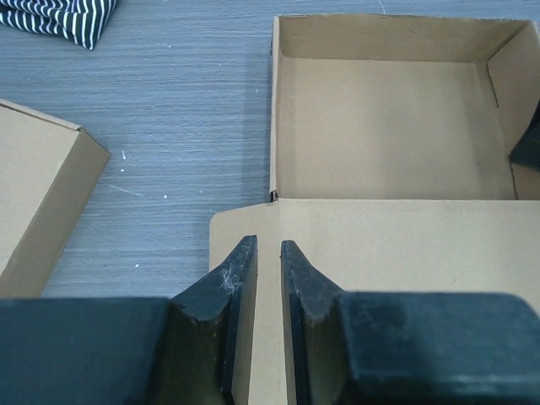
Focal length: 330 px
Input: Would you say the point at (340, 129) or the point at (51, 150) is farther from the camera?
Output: The point at (340, 129)
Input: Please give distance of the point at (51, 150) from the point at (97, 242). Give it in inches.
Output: About 3.7 in
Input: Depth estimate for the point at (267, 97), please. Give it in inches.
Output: About 14.6 in
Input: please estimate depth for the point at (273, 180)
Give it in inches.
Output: About 10.8 in
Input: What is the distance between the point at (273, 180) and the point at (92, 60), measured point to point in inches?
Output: About 11.0 in
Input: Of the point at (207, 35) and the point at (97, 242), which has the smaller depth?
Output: The point at (97, 242)
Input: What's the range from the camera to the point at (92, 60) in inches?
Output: About 15.0 in
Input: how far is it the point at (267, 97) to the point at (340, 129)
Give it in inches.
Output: About 3.5 in
